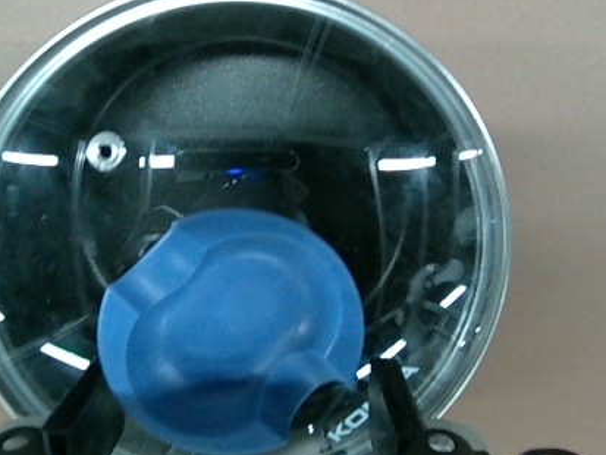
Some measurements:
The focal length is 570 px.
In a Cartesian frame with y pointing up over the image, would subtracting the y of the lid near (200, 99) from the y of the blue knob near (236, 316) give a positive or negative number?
negative
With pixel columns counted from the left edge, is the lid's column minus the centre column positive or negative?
negative
